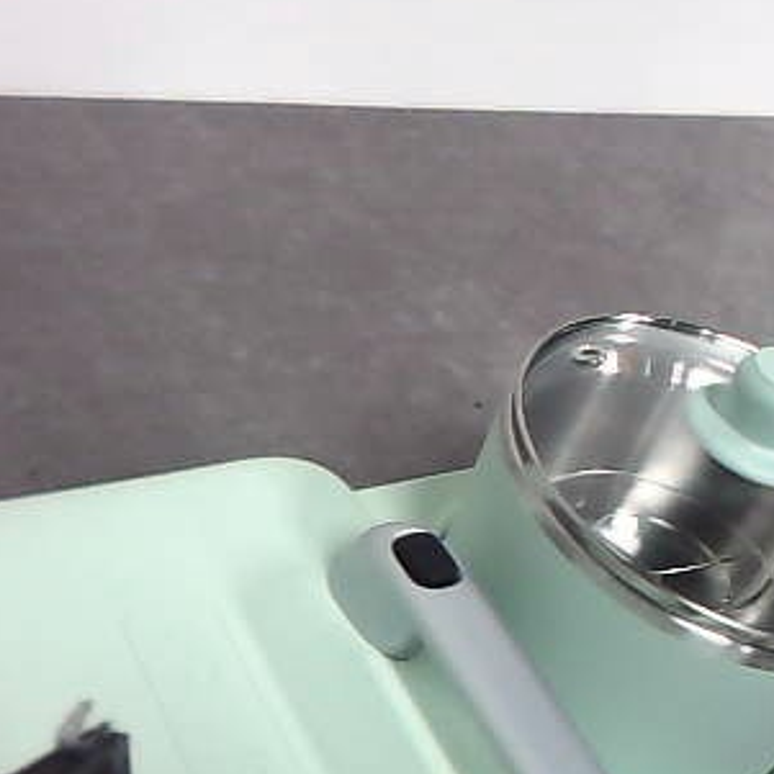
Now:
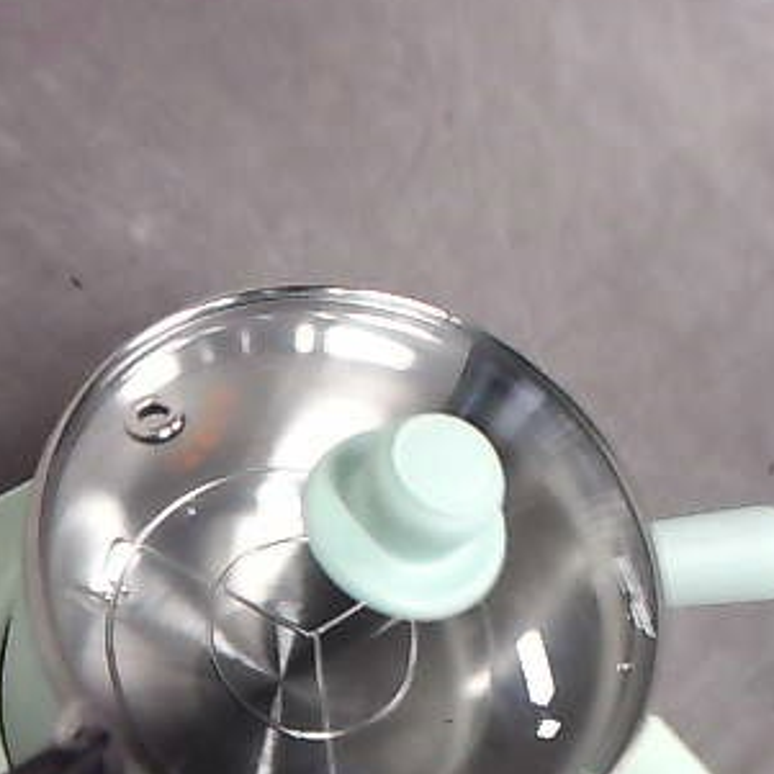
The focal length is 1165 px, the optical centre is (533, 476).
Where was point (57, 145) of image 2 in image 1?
[474, 324]
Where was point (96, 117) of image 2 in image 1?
[501, 312]
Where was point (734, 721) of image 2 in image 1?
out of view
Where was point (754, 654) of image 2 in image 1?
out of view
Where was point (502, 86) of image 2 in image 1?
out of view
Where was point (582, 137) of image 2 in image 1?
out of view
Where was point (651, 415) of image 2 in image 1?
out of view
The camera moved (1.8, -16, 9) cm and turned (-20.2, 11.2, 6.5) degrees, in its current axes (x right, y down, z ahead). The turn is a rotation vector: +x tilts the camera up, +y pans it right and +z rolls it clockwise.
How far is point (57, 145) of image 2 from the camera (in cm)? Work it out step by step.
Match in image 1: (474, 324)
Lens distortion: small
With the camera's turn undone = (474, 324) rotated by (20.2, -11.2, -6.5) degrees = (171, -124)
Parallax in y = -124 - 145 = -269 px
Pixels from centre = -124 - 476 = -600 px
Depth = (focal length · move down - pixels from centre · move ahead) / parallax = (1165 · (-16) - (-600) · 9) / (-269) = (-18640 - (-5400)) / (-269) = -13240 / (-269) = 49.2 cm
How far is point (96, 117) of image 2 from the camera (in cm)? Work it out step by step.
Match in image 1: (501, 312)
Lens distortion: small
With the camera's turn undone = (501, 312) rotated by (20.2, -11.2, -6.5) degrees = (201, -141)
Parallax in y = -141 - 117 = -258 px
Pixels from centre = -141 - 476 = -617 px
Depth = (focal length · move down - pixels from centre · move ahead) / parallax = (1165 · (-16) - (-617) · 9) / (-258) = (-18640 - (-5553)) / (-258) = -13087 / (-258) = 50.7 cm
